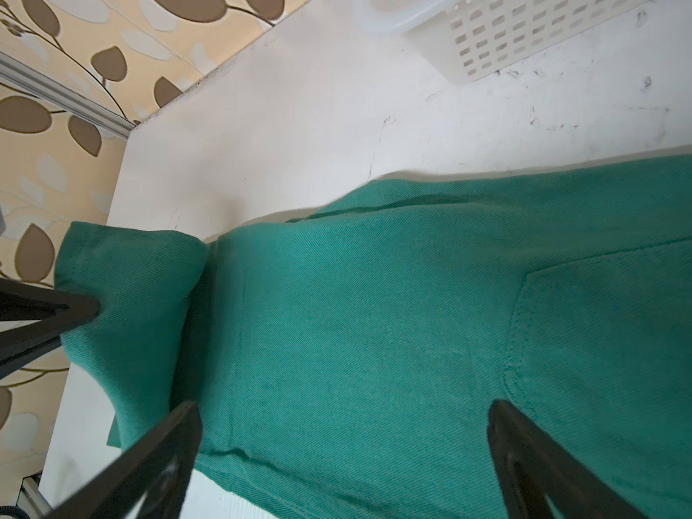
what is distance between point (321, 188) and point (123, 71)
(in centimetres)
Roughly 51.7 cm
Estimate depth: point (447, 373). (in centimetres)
Roughly 19.0 cm
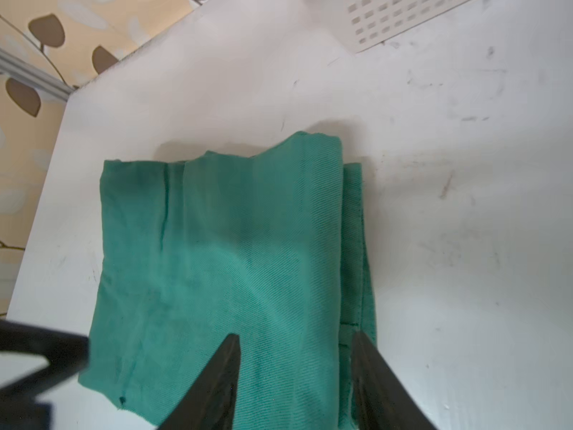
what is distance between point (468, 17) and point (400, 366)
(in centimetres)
Roughly 26.4 cm
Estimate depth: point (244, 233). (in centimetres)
Roughly 20.2 cm
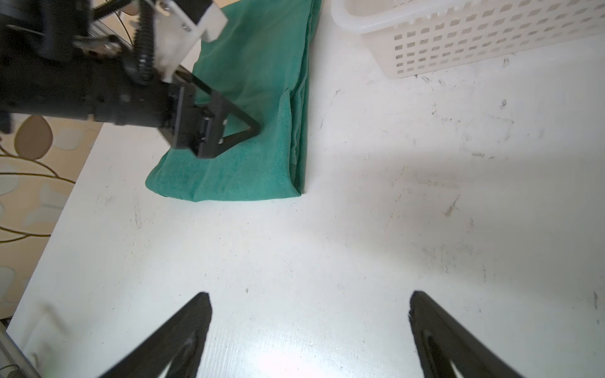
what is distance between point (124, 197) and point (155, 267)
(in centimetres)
Roughly 17.7 cm
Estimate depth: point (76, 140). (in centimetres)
Roughly 56.5 cm
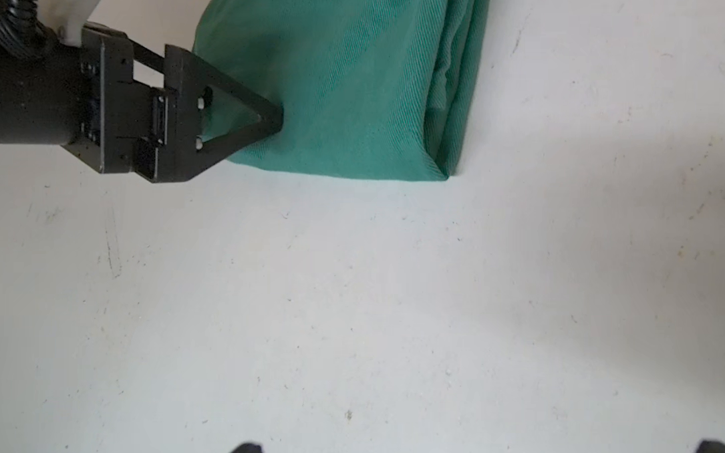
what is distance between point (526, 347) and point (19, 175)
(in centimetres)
Roughly 56.1 cm
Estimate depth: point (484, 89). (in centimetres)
Roughly 24.1 cm
